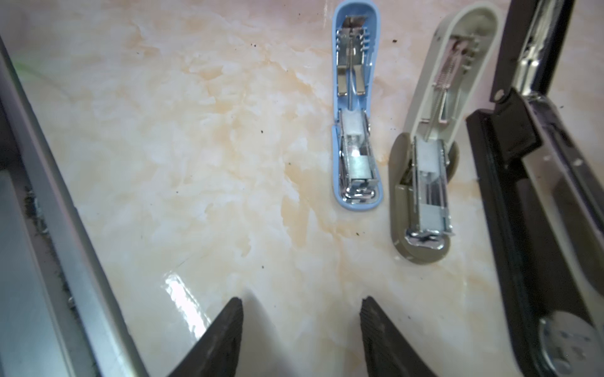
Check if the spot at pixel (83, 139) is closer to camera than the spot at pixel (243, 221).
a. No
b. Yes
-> a
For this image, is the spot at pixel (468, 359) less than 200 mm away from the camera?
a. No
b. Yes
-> b
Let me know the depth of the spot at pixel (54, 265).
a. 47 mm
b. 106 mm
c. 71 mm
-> b
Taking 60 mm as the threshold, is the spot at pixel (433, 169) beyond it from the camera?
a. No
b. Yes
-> b
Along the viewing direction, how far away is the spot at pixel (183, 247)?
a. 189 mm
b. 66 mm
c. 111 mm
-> c
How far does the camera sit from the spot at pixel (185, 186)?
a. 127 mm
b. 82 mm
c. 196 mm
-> a
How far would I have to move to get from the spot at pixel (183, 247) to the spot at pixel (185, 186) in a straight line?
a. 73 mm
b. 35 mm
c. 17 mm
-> b
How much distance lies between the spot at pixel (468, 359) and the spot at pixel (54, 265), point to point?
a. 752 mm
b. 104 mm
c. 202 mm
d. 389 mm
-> c
